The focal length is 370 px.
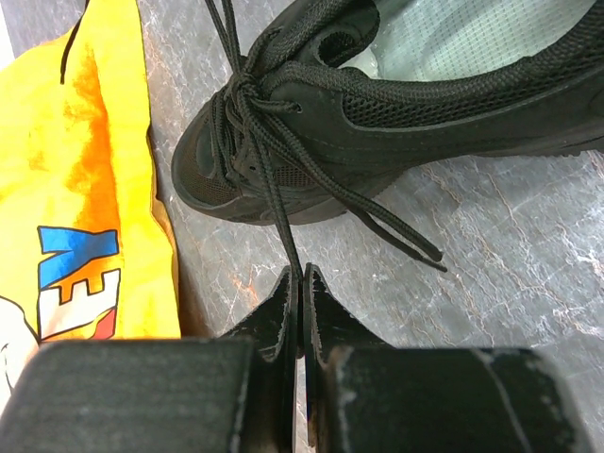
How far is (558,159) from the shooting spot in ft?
0.525

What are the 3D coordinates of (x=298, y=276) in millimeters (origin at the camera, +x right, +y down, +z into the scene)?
(-3, 17, 131)

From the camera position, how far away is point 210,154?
189 mm

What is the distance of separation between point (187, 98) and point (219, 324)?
0.659ft

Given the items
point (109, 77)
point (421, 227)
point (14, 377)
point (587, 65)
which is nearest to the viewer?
point (587, 65)

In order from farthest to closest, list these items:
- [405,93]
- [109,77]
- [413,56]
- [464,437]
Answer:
1. [109,77]
2. [413,56]
3. [405,93]
4. [464,437]

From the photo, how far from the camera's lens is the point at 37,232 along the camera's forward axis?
316 mm

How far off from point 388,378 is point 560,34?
13.0 centimetres

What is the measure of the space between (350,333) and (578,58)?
0.079 m

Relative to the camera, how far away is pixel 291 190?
6.48 inches

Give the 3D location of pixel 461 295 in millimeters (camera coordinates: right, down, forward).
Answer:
(81, 36, 194)

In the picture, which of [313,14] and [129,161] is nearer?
[313,14]

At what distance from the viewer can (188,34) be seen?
308 millimetres

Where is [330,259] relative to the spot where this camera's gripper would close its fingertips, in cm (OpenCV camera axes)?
(1.7, 0.2, 9.5)

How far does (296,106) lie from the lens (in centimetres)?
11.3

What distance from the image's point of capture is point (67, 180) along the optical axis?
1.069 ft

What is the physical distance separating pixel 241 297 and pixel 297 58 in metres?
0.232

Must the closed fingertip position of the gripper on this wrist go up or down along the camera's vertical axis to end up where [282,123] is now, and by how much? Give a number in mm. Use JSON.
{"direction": "up", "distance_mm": 53}

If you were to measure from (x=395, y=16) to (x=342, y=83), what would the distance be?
73 millimetres

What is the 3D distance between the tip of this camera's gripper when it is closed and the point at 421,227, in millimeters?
86

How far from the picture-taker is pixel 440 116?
0.340 feet

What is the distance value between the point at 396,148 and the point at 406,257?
4.17 inches

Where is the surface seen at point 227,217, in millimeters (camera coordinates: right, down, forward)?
(-49, -6, 226)

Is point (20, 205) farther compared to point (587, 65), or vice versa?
point (20, 205)

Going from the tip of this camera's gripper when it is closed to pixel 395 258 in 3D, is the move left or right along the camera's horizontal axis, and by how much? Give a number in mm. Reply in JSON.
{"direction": "right", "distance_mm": 53}

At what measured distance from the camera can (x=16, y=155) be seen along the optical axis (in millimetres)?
338

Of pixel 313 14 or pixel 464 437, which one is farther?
pixel 313 14
